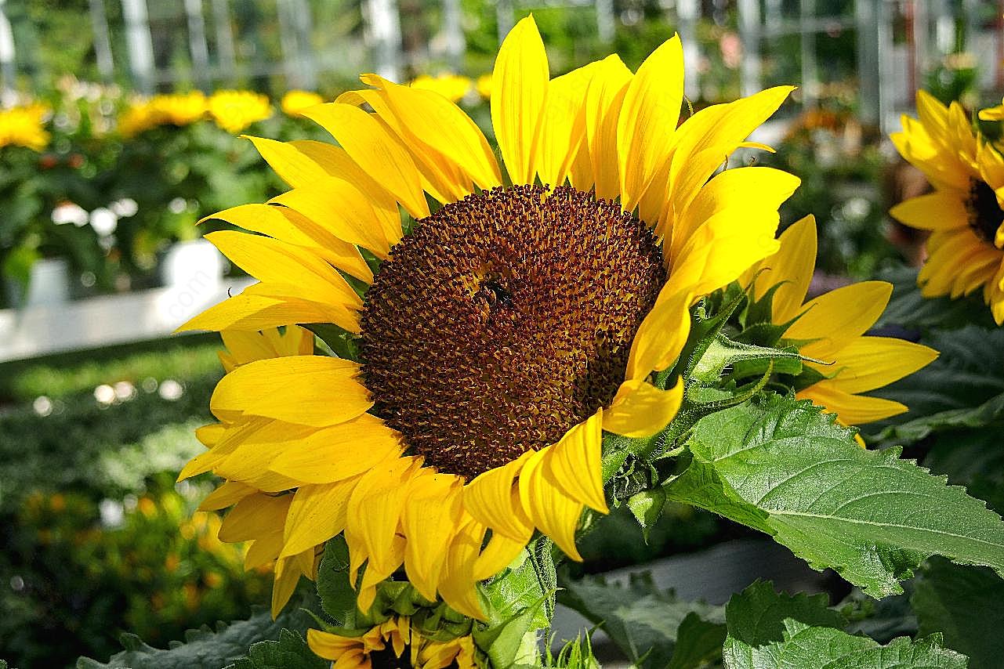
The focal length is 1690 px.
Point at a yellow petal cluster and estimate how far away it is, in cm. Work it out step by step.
Location: (363, 208)
Edge pixels: (232, 540), (679, 43)
Size in the image = √((679 - 232)² + (540 - 43)²) = 668 px
Actual size ≈ 19.4 cm
Distance from the camera = focal length × actual size / size in the image = 1690 × 19.4 / 668 = 49.1 cm
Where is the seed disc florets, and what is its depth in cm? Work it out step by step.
Location: (506, 321)
Edge pixels: (389, 423), (629, 215)
Size in the image = √((629 - 389)² + (423 - 215)²) = 318 px
Actual size ≈ 9.2 cm
Distance from the camera = focal length × actual size / size in the image = 1690 × 9.2 / 318 = 48.9 cm
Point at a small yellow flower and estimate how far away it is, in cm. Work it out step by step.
Location: (835, 330)
Edge pixels: (779, 240), (893, 414)
Size in the image = √((893 - 779)² + (414 - 240)²) = 208 px
Actual size ≈ 6.6 cm
Distance from the camera = focal length × actual size / size in the image = 1690 × 6.6 / 208 = 53.6 cm
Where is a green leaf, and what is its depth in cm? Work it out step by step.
Location: (772, 612)
Edge pixels: (725, 616), (842, 616)
Size in the image = 842 - 725 = 117 px
Actual size ≈ 3.5 cm
Distance from the camera = focal length × actual size / size in the image = 1690 × 3.5 / 117 = 50.6 cm
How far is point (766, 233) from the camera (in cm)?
44.7
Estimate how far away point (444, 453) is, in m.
0.485
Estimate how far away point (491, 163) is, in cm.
53.3
